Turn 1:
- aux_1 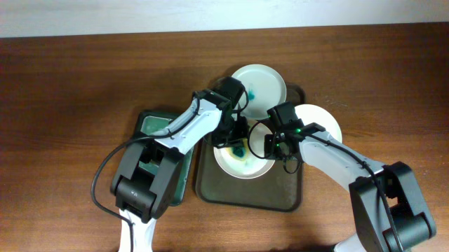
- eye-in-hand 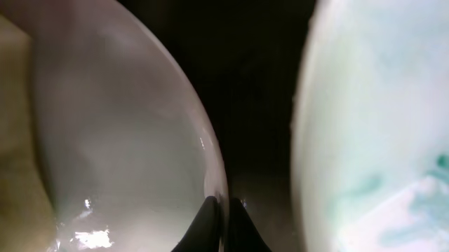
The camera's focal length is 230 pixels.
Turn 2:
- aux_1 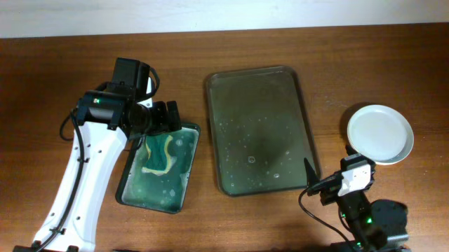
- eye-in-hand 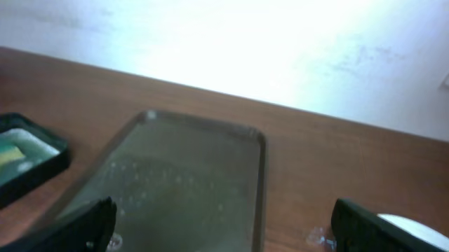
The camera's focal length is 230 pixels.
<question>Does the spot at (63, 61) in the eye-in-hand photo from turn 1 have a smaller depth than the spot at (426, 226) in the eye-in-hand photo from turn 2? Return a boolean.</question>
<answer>True</answer>
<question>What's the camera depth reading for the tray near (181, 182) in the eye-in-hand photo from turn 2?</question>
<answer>39 centimetres</answer>
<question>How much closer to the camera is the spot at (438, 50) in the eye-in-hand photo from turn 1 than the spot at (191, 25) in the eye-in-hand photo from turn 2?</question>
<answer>52 centimetres</answer>
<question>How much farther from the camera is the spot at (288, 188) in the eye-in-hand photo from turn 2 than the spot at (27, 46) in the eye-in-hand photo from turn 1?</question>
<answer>30 centimetres</answer>
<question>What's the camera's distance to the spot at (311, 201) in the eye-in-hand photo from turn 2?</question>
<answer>38 centimetres</answer>
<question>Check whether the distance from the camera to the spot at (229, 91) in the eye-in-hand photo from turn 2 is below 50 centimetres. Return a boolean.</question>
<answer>False</answer>
